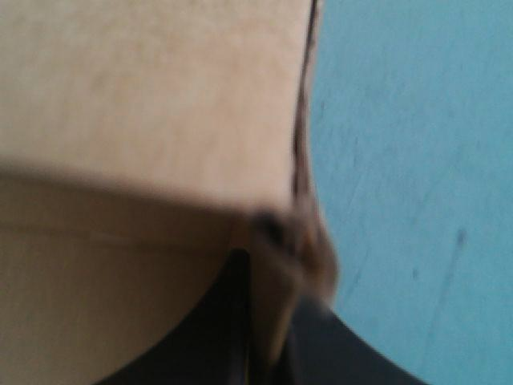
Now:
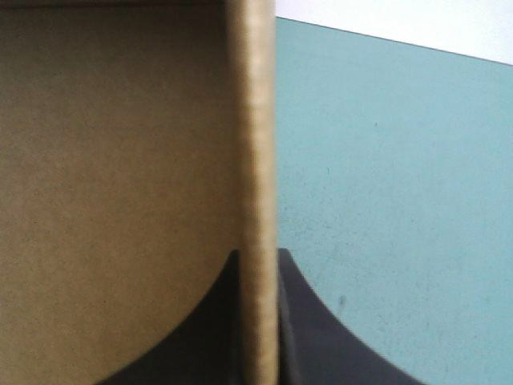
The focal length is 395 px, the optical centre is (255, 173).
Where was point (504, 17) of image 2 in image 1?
out of view
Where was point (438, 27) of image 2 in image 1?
out of view
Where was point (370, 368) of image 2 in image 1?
on the gripper
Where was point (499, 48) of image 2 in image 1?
out of view
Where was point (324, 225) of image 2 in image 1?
[466, 102]
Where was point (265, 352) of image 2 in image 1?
moved
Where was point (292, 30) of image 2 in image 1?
out of view
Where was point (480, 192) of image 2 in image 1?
out of view
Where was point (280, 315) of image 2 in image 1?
on the gripper
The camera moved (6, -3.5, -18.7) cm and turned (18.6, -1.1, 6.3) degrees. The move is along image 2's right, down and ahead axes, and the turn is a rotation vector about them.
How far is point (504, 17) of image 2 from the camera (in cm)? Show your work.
In image 1: out of view, so can't triangulate
Estimated depth ≈ 54.5 cm
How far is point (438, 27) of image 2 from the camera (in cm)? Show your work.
In image 1: out of view, so can't triangulate
Estimated depth ≈ 55.0 cm
